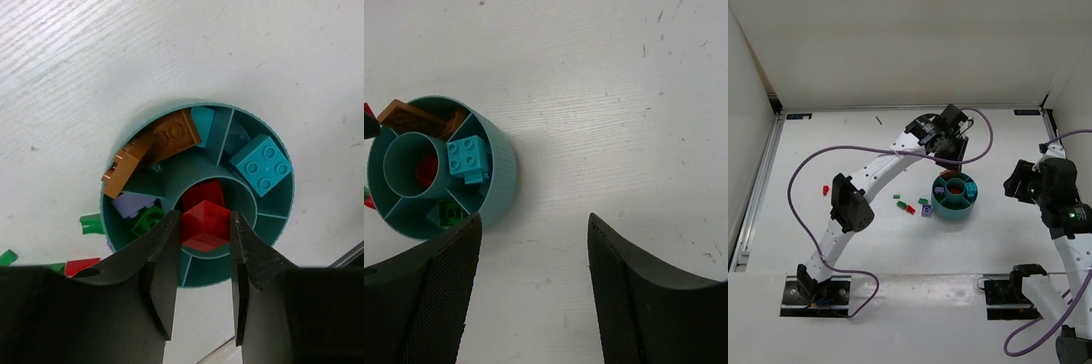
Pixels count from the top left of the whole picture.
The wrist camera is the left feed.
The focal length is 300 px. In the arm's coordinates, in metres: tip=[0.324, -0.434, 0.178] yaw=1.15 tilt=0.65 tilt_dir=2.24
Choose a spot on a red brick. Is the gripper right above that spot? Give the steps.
Red brick: at (206, 225)
Going straight down, the gripper lands at: (205, 218)
Gap right in the picture ≈ -0.003 m
Gap up in the picture ≈ 0.001 m
Picture right, in the arm's axes = (cos(yaw), sin(yaw)) = (cos(1.15), sin(1.15)) = (0.408, 0.913)
Picture up, in the arm's axes = (-sin(yaw), cos(yaw)) = (-0.913, 0.408)
Move = gap right · picture right + gap up · picture up = -0.003 · (0.408, 0.913) + 0.001 · (-0.913, 0.408) = (-0.002, -0.002) m
Goal = tip + move = (0.324, -0.434) + (-0.002, -0.002) = (0.322, -0.436) m
Distance to move = √((-0.002)² + (-0.002)²) = 0.003 m
Lined up (within 0.02 m)? 0.003 < 0.02, so yes
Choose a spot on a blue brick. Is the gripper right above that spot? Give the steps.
Blue brick: at (262, 166)
Going straight down, the gripper lands at: (205, 218)
Gap right in the picture ≈ 0.057 m
Gap up in the picture ≈ 0.009 m
Picture right, in the arm's axes = (cos(yaw), sin(yaw)) = (cos(1.15), sin(1.15)) = (0.408, 0.913)
Picture up, in the arm's axes = (-sin(yaw), cos(yaw)) = (-0.913, 0.408)
Move = gap right · picture right + gap up · picture up = 0.057 · (0.408, 0.913) + 0.009 · (-0.913, 0.408) = (0.015, 0.056) m
Goal = tip + move = (0.324, -0.434) + (0.015, 0.056) = (0.339, -0.378) m
Distance to move = √(0.015² + 0.056²) = 0.058 m
Lined up (within 0.02 m)? 0.058 ≥ 0.02, so no
